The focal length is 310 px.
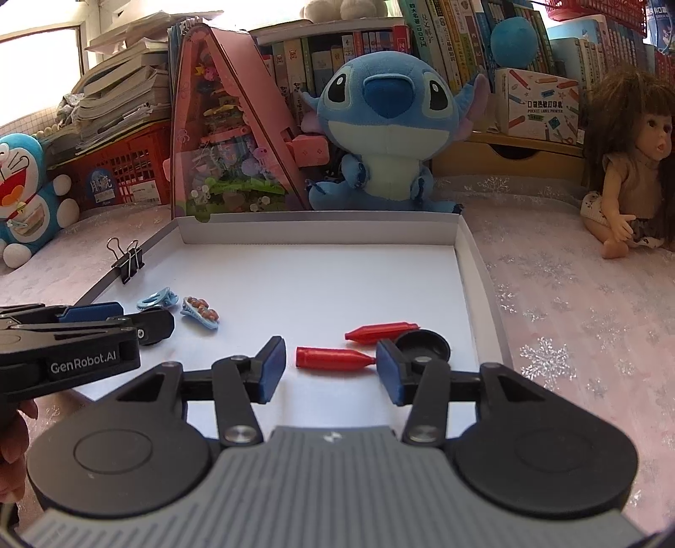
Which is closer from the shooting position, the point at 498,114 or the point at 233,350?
the point at 233,350

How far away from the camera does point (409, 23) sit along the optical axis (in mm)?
321

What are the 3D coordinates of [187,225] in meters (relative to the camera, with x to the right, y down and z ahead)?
(-0.163, -0.048, 0.324)

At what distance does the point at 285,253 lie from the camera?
29.1 centimetres

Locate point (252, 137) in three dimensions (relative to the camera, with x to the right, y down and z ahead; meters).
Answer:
(-0.088, -0.142, 0.314)

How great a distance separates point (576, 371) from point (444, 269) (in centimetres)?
13.4

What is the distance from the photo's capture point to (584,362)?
5.95 inches

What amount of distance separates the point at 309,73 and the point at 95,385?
0.441 meters

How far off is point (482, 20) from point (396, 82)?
0.258 metres

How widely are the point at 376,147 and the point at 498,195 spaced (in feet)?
0.595

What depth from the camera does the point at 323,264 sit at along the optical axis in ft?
0.885

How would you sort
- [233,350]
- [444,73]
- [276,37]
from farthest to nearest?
1. [444,73]
2. [276,37]
3. [233,350]

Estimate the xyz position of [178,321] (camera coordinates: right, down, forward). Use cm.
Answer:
(-11.9, 4.1, 21.9)

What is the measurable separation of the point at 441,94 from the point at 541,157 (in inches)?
7.60

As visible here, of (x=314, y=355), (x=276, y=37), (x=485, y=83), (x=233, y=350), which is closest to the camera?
(x=314, y=355)

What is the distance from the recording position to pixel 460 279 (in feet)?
0.772

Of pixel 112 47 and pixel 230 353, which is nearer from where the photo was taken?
pixel 230 353

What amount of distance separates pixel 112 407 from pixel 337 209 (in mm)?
279

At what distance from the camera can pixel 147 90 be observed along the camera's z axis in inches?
13.64

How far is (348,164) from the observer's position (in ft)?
1.030

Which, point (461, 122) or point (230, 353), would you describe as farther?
point (461, 122)

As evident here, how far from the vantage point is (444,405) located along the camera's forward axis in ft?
0.220

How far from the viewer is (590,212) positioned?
28.0cm
